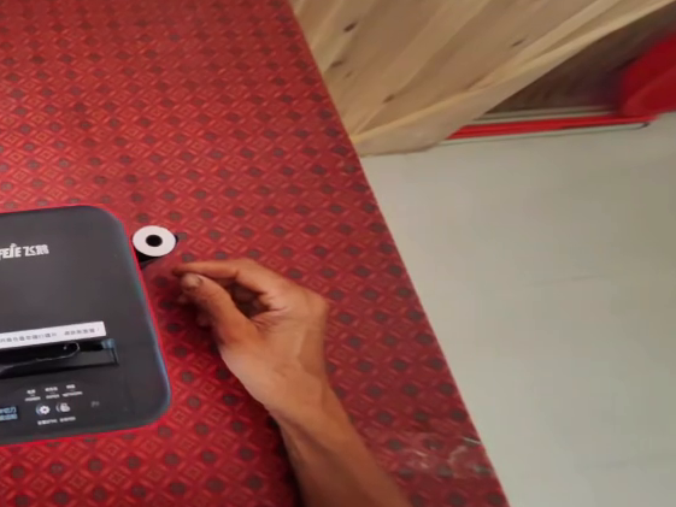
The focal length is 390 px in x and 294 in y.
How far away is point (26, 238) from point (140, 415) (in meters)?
0.134

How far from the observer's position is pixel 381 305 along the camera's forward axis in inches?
16.89

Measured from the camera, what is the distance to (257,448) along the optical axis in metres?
0.319

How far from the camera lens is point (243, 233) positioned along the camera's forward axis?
0.380 metres

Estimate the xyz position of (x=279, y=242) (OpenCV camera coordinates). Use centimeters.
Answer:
(-2.8, -1.6, 39.6)

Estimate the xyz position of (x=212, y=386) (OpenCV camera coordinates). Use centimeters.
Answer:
(-6.1, 12.9, 31.6)

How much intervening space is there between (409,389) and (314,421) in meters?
0.137

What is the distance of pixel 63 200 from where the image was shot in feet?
0.962

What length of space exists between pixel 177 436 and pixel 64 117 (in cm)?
36.2

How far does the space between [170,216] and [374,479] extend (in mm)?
262

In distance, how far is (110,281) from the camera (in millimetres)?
195

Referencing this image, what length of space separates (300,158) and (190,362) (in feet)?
0.861

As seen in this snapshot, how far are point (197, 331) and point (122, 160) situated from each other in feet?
0.664

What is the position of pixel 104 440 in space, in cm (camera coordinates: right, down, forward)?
(-11.8, 17.2, 24.9)

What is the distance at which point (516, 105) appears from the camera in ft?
6.899

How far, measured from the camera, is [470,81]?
4.498 feet

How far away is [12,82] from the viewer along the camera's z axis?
0.993 feet

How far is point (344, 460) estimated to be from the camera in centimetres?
29.5
